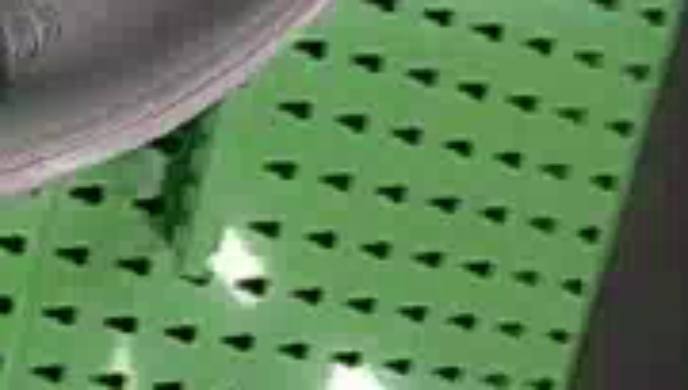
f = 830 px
> How far would I have to move to get from the point at <544, 108> to the point at <613, 338> in a straight line?
Options: 17.0 cm | 96.6 cm | 30.3 cm | 54.1 cm
30.3 cm
> Depth of the point at <613, 338> from the viewer?
Options: 142.8 cm | 223.2 cm | 91.4 cm
91.4 cm
> In the actual world, the point at <670, 269> is how far from the point at <78, 323>?
Options: 200.1 cm | 34.4 cm | 61.8 cm | 111.2 cm
61.8 cm
> Depth reading at the point at <670, 269>?
Options: 57.9 cm | 91.8 cm | 36.5 cm
91.8 cm
> What is the distance between the camera and the point at <544, 108>?
Options: 74.3 cm | 38.4 cm | 143.8 cm
74.3 cm
